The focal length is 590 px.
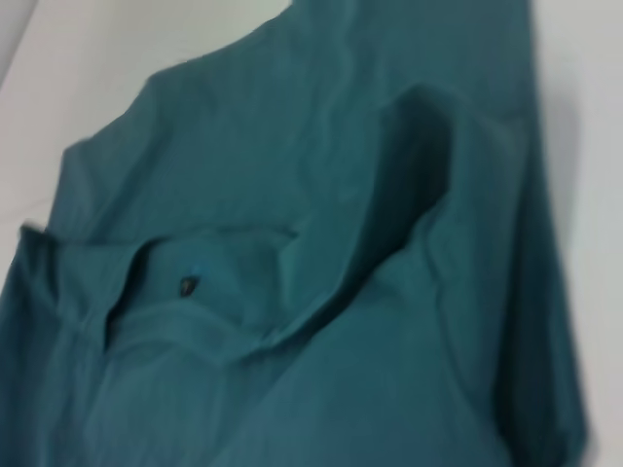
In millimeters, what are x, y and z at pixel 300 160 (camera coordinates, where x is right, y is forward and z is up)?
(-12, 408, 52)

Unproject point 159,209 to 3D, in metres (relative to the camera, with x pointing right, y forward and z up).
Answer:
(-0.133, 0.498, 0.022)

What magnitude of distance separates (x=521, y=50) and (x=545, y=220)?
4.36 inches

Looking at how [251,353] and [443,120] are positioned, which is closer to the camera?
[443,120]

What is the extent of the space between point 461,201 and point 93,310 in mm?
342

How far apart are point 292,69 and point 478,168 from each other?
23.7cm

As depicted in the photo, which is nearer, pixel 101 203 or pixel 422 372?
pixel 422 372

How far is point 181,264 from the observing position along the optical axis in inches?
17.38

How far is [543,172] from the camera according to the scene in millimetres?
287

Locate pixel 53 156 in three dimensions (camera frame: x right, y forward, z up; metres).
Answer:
(-0.318, 0.718, 0.096)

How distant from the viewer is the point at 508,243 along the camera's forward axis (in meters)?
0.260

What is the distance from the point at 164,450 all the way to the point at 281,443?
105 mm

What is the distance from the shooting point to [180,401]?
37.8 cm

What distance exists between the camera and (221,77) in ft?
1.712

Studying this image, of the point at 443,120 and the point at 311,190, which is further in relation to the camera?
the point at 311,190

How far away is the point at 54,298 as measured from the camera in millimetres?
520

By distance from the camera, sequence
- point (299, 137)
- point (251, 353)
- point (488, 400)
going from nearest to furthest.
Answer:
1. point (488, 400)
2. point (251, 353)
3. point (299, 137)

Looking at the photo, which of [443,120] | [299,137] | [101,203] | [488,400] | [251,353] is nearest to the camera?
[488,400]

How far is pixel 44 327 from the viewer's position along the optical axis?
0.516 meters

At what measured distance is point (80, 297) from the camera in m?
0.508

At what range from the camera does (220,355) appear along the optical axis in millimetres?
365

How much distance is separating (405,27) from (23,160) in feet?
1.906

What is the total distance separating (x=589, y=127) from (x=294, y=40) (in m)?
0.267
